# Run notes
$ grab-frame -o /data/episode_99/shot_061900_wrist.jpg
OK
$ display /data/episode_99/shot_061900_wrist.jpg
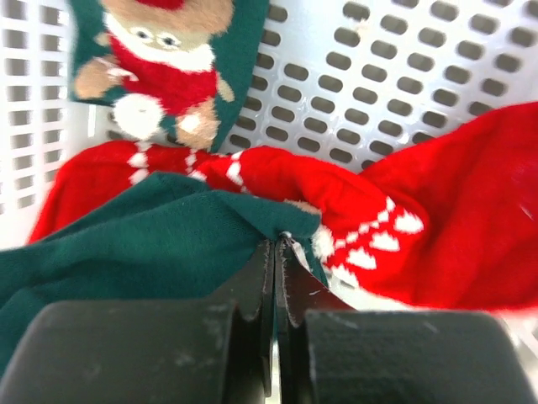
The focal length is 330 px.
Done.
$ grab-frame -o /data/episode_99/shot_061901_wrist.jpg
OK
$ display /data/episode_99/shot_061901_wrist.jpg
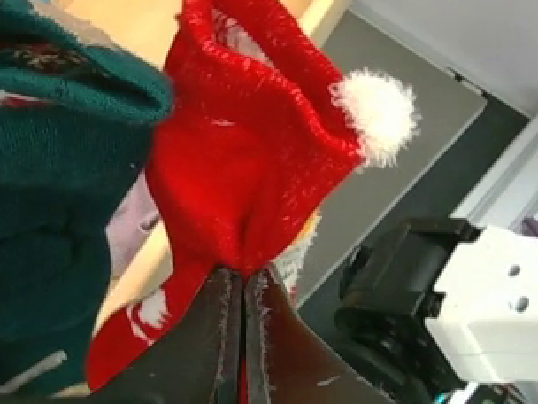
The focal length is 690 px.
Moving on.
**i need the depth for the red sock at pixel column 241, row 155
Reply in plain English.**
Seen from the camera, the red sock at pixel column 241, row 155 lies at a depth of 136 mm.

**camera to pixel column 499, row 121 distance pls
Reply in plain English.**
The z-distance from the camera to pixel column 499, row 121 is 608 mm.

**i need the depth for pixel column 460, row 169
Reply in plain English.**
Pixel column 460, row 169 sits 578 mm from the camera.

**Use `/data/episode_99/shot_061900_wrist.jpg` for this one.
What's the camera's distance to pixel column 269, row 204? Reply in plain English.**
The distance from the camera to pixel column 269, row 204 is 134 mm.

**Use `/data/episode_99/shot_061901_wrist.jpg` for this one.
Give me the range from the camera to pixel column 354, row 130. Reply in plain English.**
The distance from the camera to pixel column 354, row 130 is 127 mm.

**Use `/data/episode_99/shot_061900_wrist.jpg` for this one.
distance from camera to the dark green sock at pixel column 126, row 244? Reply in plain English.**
In camera coordinates, the dark green sock at pixel column 126, row 244 has a depth of 126 mm.

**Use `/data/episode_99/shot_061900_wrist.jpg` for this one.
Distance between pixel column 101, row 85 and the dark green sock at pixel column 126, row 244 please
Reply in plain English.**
The real-world distance between pixel column 101, row 85 and the dark green sock at pixel column 126, row 244 is approximately 68 mm.

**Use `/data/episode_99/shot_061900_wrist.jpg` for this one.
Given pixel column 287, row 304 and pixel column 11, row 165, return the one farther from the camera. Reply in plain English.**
Comparing how far pixel column 287, row 304 and pixel column 11, row 165 are from the camera, the farther is pixel column 11, row 165.

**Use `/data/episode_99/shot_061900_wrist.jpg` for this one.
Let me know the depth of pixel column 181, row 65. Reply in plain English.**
The range from the camera to pixel column 181, row 65 is 130 mm.

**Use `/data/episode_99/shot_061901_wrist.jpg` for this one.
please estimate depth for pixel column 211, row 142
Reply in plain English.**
Seen from the camera, pixel column 211, row 142 lies at a depth of 137 mm.

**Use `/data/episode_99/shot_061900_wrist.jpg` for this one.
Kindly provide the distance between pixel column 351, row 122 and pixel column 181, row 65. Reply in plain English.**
The distance of pixel column 351, row 122 from pixel column 181, row 65 is about 76 mm.

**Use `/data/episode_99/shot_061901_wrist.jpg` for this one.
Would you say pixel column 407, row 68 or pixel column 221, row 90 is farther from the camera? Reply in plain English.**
Between pixel column 407, row 68 and pixel column 221, row 90, the more distant from the lens is pixel column 407, row 68.

